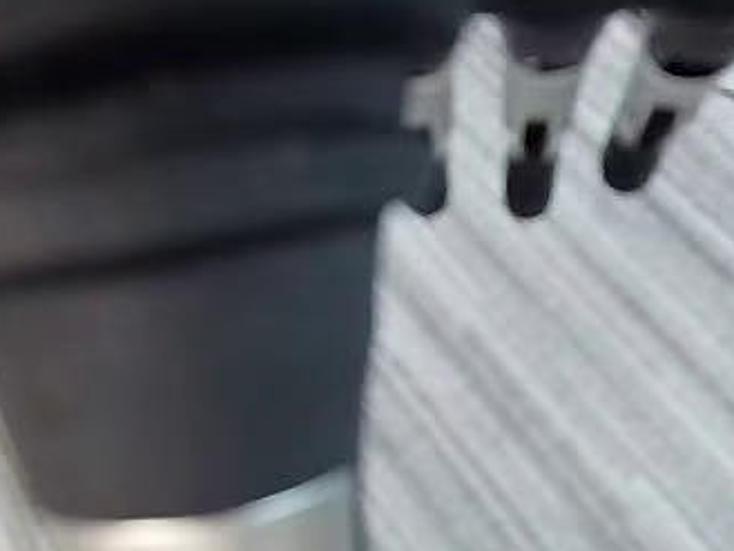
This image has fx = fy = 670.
Tell me the distance from the viewpoint to pixel column 456, row 170. (in millimetres) Answer: Roughly 702 mm.
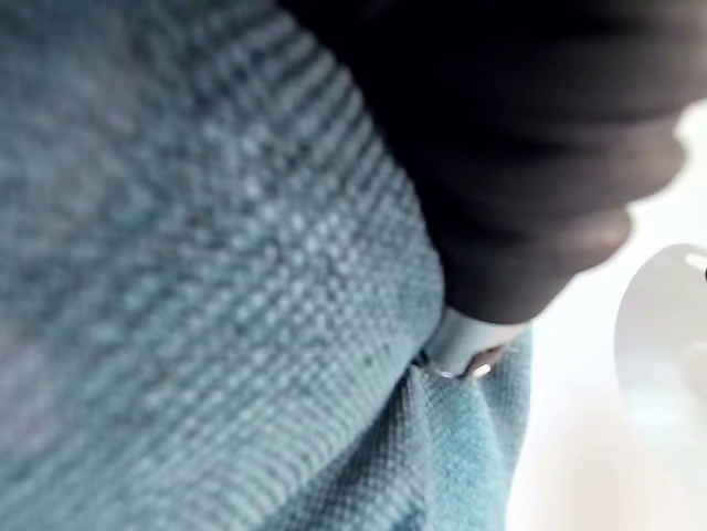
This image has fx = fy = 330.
Tell me the distance from the viewpoint to pixel column 483, row 360. (in millimetres) Answer: Roughly 78 mm.
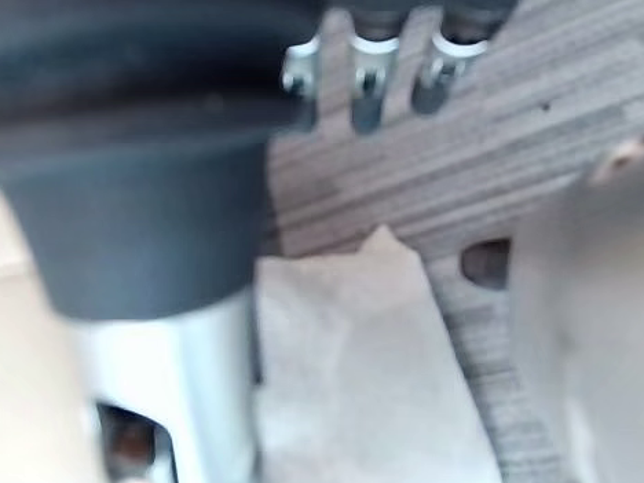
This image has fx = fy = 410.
Tell me the distance from the viewpoint to pixel column 388, row 359. (in millimetres) Answer: Roughly 404 mm.
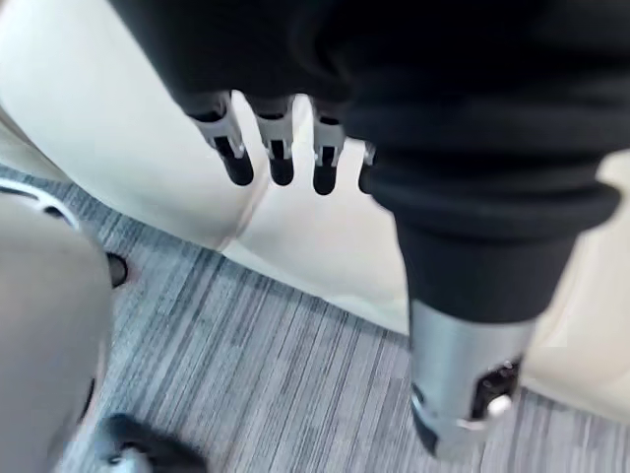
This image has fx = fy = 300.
Tell me the distance from the viewpoint to pixel column 239, row 347. (in millimetres) Answer: Roughly 577 mm.
